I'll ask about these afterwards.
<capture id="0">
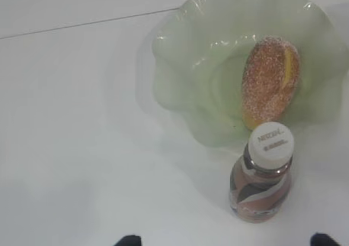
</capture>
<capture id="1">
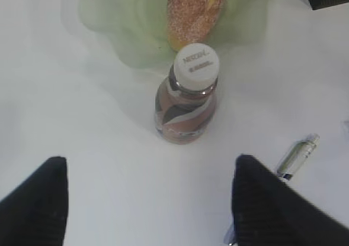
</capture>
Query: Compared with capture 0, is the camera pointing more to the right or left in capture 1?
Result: right
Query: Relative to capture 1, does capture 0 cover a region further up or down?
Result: up
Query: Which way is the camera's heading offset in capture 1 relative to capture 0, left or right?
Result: right
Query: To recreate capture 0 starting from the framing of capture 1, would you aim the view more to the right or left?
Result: left
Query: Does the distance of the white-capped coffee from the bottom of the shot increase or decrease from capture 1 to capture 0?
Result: decrease
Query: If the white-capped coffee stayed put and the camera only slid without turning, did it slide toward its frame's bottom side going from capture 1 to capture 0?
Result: no
